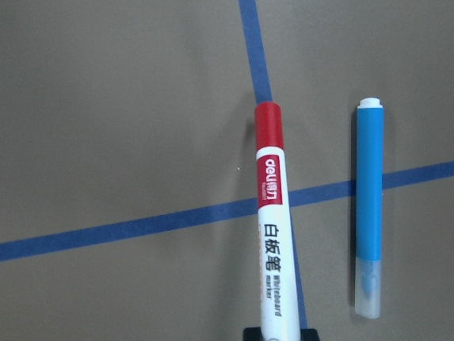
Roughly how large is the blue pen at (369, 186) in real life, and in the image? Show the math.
Actual size ≈ 13.3 cm
Endpoints: (368, 317), (370, 97)
Size in pixels = √((370 − 368)² + (317 − 97)²) = 220 px
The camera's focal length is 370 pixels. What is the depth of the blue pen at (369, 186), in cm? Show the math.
Depth = focal length × actual size ÷ size in pixels = 370 × 13.3 ÷ 220 = 22.4 cm
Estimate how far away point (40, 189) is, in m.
0.202
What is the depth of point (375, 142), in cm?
21.9
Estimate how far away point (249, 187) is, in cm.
22.0
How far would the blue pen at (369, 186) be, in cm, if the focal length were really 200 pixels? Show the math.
Depth = focal length × actual size ÷ size in pixels = 200 × 13.3 ÷ 220 = 12.1 cm
